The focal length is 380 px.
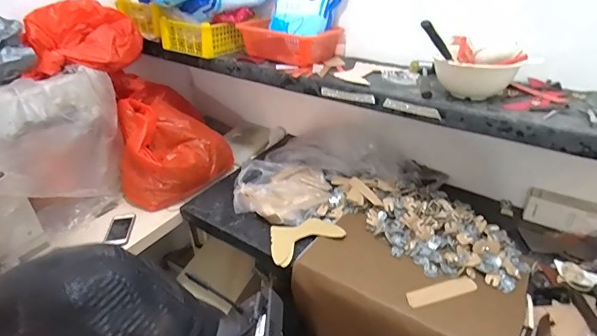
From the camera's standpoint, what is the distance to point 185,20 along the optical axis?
1.244 m

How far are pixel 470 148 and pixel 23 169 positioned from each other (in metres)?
1.341

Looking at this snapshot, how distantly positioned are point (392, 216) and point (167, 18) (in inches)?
38.19

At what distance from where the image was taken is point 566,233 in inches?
42.02

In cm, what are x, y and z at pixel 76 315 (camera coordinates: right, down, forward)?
(-17.8, 11.9, 30.4)

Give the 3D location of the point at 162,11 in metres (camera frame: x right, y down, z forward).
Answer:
(-0.458, -0.527, 1.270)

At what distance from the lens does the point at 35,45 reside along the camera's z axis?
113.6 cm

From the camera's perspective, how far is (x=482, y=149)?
1244 mm

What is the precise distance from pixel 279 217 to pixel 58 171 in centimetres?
65.1

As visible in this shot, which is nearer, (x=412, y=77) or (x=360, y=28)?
(x=412, y=77)

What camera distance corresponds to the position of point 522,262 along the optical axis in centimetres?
96.2

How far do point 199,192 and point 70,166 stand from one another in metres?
0.383

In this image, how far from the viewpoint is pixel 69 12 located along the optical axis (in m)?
1.160

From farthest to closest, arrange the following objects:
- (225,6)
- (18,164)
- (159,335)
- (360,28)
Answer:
(360,28)
(225,6)
(18,164)
(159,335)

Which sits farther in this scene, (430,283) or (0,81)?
(0,81)

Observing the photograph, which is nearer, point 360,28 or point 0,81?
point 0,81

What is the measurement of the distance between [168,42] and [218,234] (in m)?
0.697

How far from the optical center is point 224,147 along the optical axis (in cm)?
137.2

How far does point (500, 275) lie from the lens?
91.3 centimetres

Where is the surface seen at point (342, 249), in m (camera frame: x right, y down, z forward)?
(0.118, 0.221, 1.020)

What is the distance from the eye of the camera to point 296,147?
1391mm

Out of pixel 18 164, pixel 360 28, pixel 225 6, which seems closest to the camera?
pixel 18 164

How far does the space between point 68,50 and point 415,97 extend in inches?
40.86
